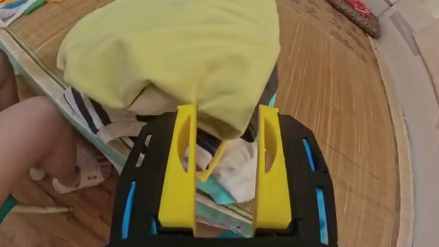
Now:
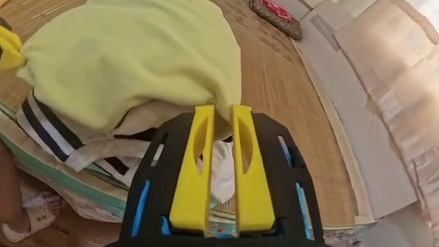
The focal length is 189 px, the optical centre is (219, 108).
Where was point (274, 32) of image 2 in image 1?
[350, 27]
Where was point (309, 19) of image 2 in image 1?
[388, 15]
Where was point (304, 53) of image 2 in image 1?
[380, 53]
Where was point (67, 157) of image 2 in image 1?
[97, 131]
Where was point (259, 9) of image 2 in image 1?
[335, 0]
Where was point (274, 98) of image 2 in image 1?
[335, 100]
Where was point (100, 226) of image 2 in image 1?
hidden
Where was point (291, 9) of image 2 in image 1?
[370, 2]
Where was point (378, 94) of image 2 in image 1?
out of view
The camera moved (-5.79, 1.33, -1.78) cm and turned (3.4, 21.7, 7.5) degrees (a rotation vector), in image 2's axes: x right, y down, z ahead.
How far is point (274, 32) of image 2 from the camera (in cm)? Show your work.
Same point in image 1: (350, 27)
Lens distortion: too large to triangulate
Depth by eye ≈ 144.0 cm
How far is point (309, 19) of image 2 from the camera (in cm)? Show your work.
Same point in image 1: (388, 15)
Lens distortion: too large to triangulate
Depth by eye ≈ 175.9 cm
